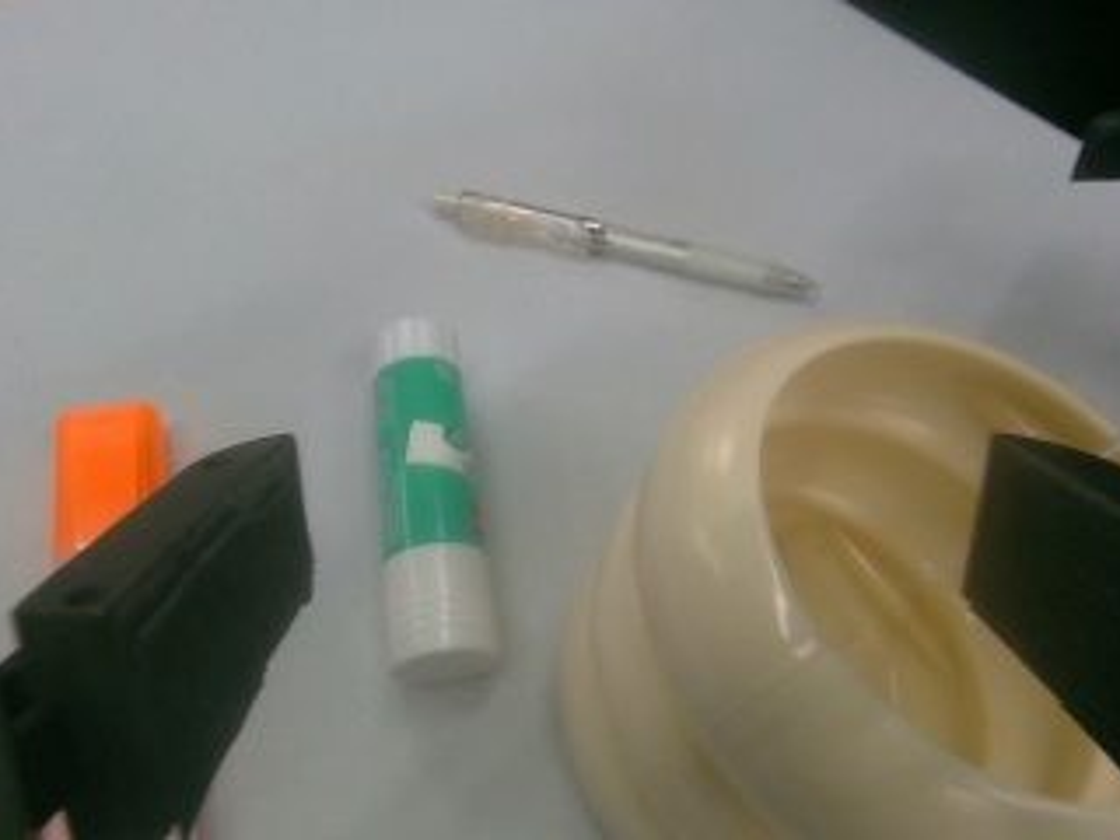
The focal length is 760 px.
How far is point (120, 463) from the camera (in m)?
0.185
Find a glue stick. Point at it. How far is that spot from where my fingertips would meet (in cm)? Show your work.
Where the fingertips would meet: pixel (625, 470), depth ≈ 11.4 cm
Glue stick: pixel (421, 491), depth ≈ 18.6 cm
Ahead = object depth − fingertip depth = 18.6 − 11.4 = 7.2 cm
Right of the fingertips ≈ -4.3 cm
Down from the fingertips ≈ 1.0 cm
Total distance = √(ahead² + right² + down²) = √(7.2² + (-4.3)² + 1.0²) = 8.4 cm
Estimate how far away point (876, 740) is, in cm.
9.8
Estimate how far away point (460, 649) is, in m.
0.167
